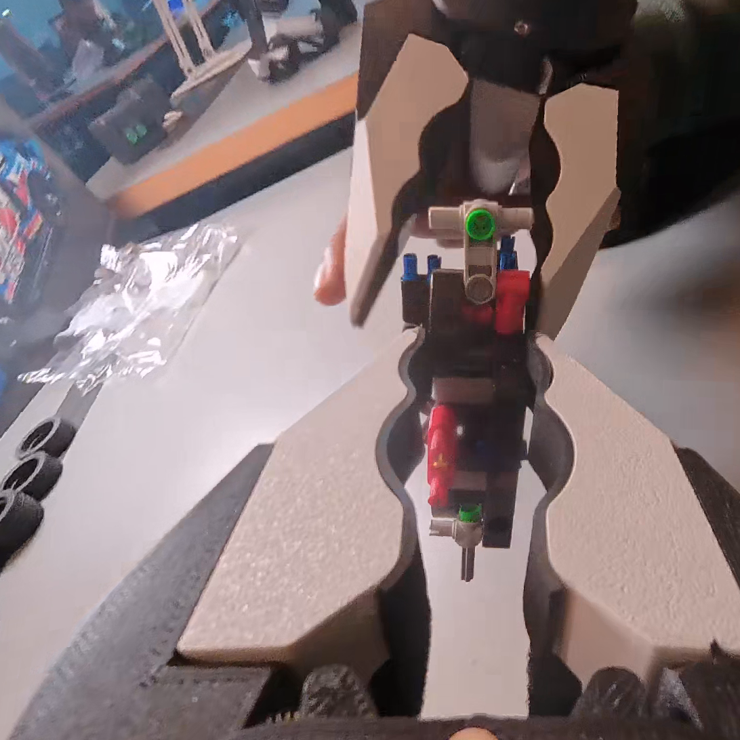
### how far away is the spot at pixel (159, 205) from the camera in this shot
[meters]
0.761 m.

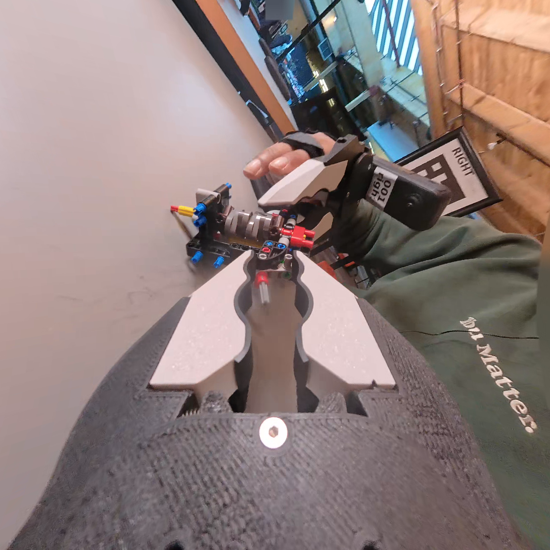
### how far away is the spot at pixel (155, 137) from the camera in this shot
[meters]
0.205 m.

